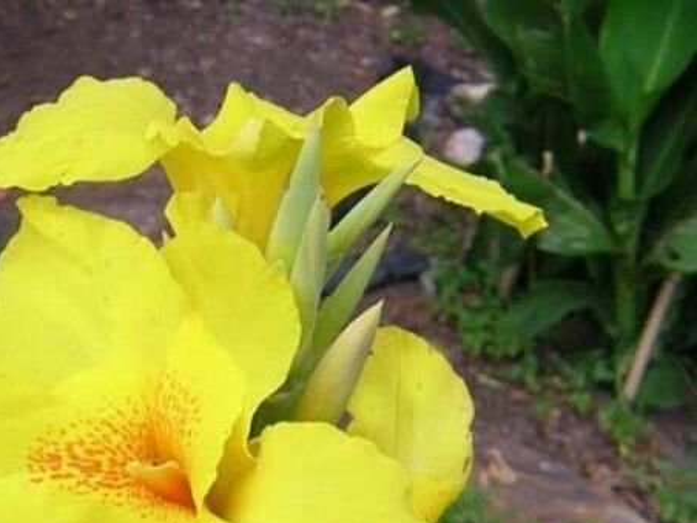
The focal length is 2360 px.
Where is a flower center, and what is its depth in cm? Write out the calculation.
Pixel: (164, 480)
Edges: (127, 463), (195, 503)
Size in the image = sqrt((195 - 127)**2 + (503 - 463)**2) = 79 px
Actual size ~ 2.2 cm
Depth = focal length * actual size / size in the image = 2360 * 2.2 / 79 = 65.7 cm
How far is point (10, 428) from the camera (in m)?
0.660
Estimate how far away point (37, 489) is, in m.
0.640
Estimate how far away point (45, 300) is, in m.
0.680
